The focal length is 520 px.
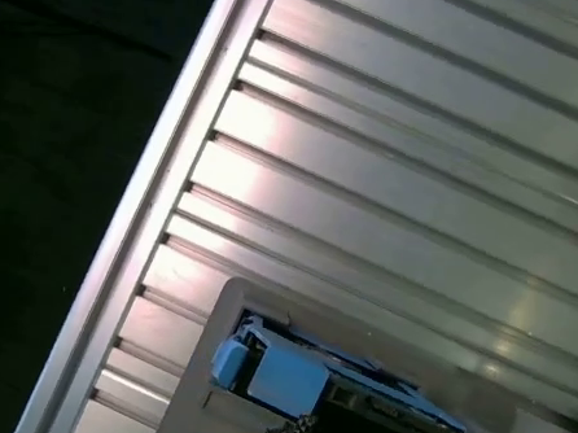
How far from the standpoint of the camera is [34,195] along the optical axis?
44.83 inches

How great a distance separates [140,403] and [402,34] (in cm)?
31.7

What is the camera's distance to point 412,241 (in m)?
0.361

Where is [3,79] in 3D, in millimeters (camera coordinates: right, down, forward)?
(-661, -317, 1165)

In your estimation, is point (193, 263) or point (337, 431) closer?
point (337, 431)

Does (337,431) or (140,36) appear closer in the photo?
(337,431)

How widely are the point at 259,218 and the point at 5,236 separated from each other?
99.1cm

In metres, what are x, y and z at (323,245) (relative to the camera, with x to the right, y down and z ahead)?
(0.023, 0.021, 0.359)

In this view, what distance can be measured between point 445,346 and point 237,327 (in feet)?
0.482

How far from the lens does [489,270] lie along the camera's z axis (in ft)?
1.187

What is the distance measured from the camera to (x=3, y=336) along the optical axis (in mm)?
1104

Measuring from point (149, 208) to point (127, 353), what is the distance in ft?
0.335

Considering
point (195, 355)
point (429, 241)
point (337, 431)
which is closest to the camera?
point (337, 431)

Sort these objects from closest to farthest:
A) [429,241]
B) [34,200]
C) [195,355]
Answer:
1. [195,355]
2. [429,241]
3. [34,200]

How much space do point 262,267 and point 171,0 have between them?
1029 millimetres

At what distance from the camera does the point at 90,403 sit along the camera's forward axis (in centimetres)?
33.9

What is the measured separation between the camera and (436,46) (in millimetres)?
376

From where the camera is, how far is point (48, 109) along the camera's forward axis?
45.68 inches

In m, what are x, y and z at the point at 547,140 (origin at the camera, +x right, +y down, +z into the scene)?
(0.179, -0.052, 0.372)

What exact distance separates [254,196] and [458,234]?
143 millimetres

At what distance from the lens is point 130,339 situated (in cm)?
34.5

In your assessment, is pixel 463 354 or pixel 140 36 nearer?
pixel 463 354

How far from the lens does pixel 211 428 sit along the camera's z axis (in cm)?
33.2
